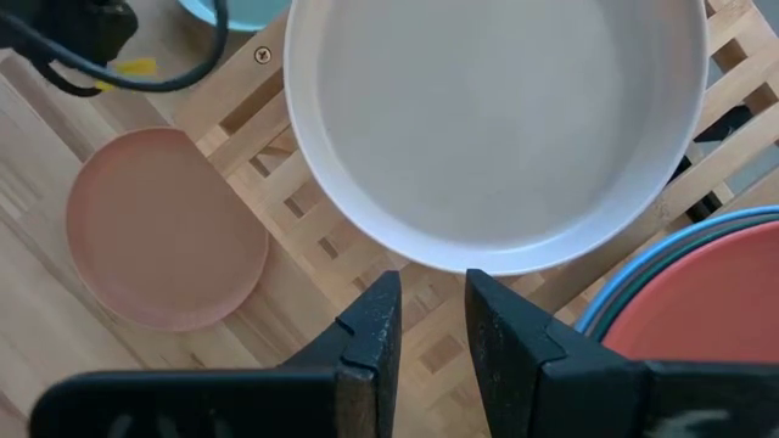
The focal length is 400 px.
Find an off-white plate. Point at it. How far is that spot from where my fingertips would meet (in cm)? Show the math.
Where the fingertips would meet: at (434, 287), depth ~ 10.9 cm
Off-white plate: at (499, 122), depth ~ 19.6 cm
Ahead = object depth - fingertip depth = 19.6 - 10.9 = 8.7 cm
Right of the fingertips ~ 4.1 cm
Down from the fingertips ~ -6.7 cm
Total distance = sqrt(ahead**2 + right**2 + down**2) = sqrt(8.7**2 + 4.1**2 + (-6.7)**2) = 11.7 cm
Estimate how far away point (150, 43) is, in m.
0.358
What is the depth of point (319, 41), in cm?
18.6
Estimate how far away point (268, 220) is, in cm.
20.4
